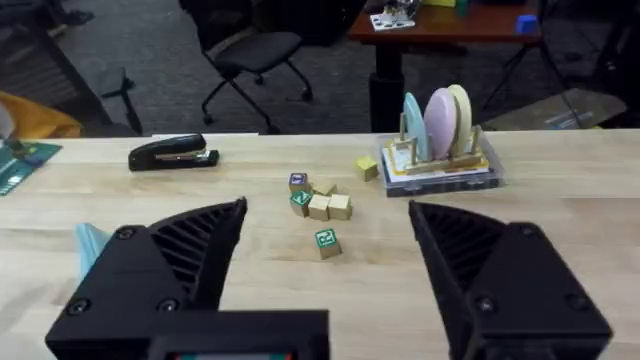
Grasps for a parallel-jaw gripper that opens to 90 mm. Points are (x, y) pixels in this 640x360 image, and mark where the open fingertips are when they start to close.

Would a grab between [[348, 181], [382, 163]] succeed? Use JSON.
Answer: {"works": false, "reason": "blocked"}

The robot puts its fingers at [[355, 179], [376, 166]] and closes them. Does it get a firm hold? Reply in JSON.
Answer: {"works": true}

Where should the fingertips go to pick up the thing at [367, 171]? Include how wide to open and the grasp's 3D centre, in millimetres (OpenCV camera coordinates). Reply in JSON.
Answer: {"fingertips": [[351, 162], [374, 186]], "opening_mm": 77, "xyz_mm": [70, -1, 666]}

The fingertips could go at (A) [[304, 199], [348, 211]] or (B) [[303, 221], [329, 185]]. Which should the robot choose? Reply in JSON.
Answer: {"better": "B", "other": "too_narrow"}

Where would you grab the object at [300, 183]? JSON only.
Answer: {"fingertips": [[311, 221], [339, 189]]}

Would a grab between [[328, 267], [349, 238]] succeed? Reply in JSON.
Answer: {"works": false, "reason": "slips"}

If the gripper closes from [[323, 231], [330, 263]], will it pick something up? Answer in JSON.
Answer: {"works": true}

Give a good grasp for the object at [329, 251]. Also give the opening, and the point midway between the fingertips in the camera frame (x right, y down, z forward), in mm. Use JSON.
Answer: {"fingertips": [[311, 251], [344, 241]], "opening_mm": 53, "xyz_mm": [6, 110, 559]}

